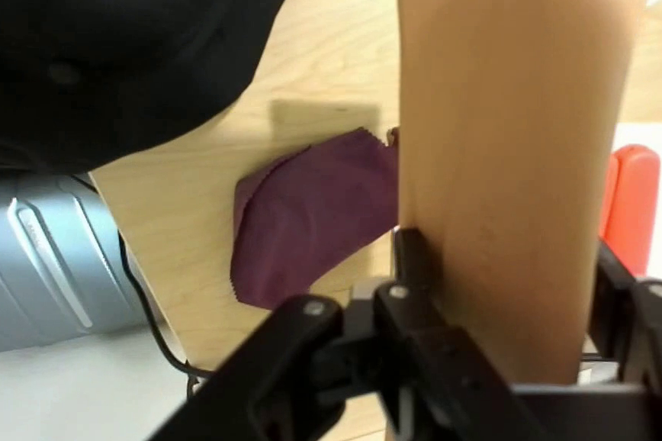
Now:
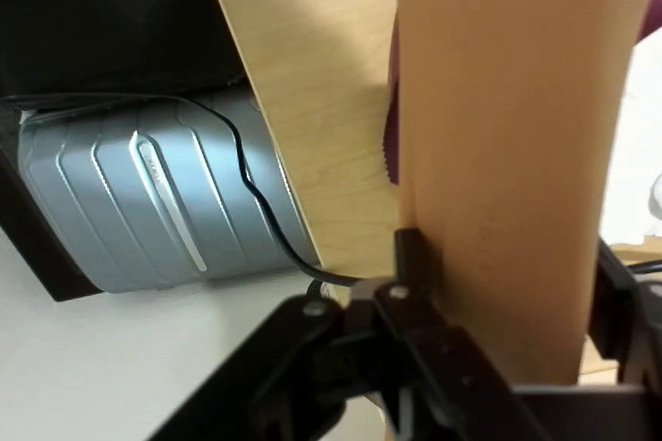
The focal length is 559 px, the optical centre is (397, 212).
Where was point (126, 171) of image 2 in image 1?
[5, 236]
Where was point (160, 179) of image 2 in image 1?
[41, 243]
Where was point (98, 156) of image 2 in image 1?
out of view
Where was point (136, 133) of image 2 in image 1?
[15, 200]
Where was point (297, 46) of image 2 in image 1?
[160, 211]
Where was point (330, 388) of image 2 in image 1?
on the gripper
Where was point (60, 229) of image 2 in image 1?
out of view
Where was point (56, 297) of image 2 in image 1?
out of view
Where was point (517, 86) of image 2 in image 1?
moved
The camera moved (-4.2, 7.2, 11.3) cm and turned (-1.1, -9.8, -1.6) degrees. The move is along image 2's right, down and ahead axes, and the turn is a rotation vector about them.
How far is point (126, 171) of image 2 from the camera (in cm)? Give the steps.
In image 1: (5, 236)
Lens distortion: small
With the camera's turn undone = (5, 236) rotated by (1.1, 9.8, 1.6) degrees = (133, 215)
Parallax in y = 215 − 171 = 44 px
Pixels from centre = 215 − 212 = 3 px
Depth = (focal length × move down − pixels from centre × move ahead) / parallax = (559 × 7.2 − 3 × 11.3) / 44 = (4024.8 − 33.9) / 44 = 3990.9 / 44 = 90.7 cm
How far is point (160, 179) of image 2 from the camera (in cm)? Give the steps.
In image 1: (41, 243)
Lens distortion: small
With the camera's turn undone = (41, 243) rotated by (1.1, 9.8, 1.6) degrees = (163, 222)
Parallax in y = 222 − 179 = 43 px
Pixels from centre = 222 − 212 = 10 px
Depth = (focal length × move down − pixels from centre × move ahead) / parallax = (559 × 7.2 − 10 × 11.3) / 43 = (4024.8 − 113) / 43 = 3911.8 / 43 = 91.0 cm
